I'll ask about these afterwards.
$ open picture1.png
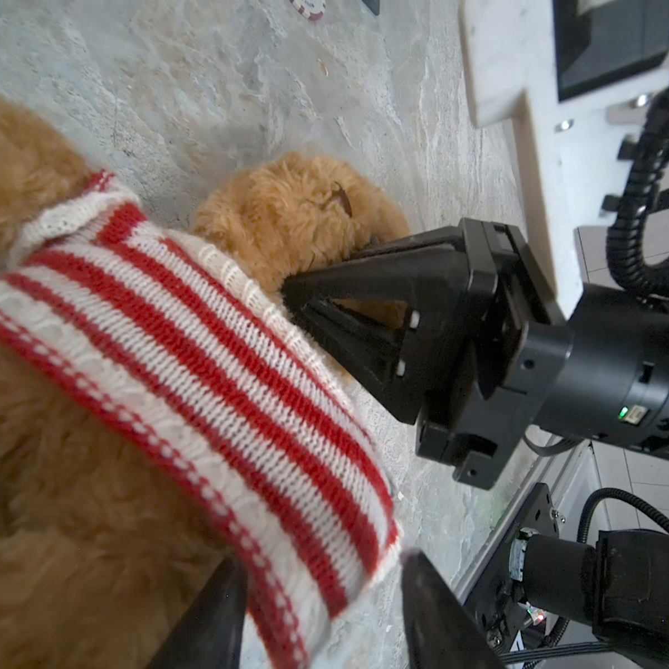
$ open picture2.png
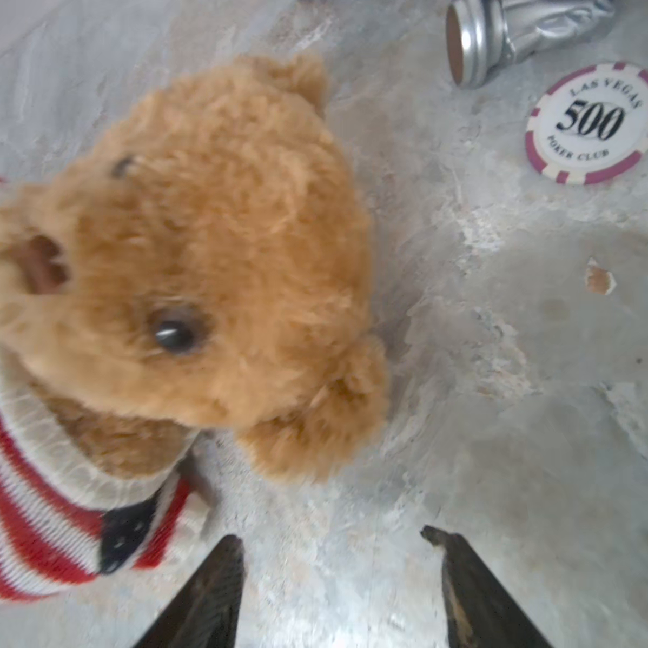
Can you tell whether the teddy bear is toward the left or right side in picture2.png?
Left
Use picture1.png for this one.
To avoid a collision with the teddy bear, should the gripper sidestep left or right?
Right
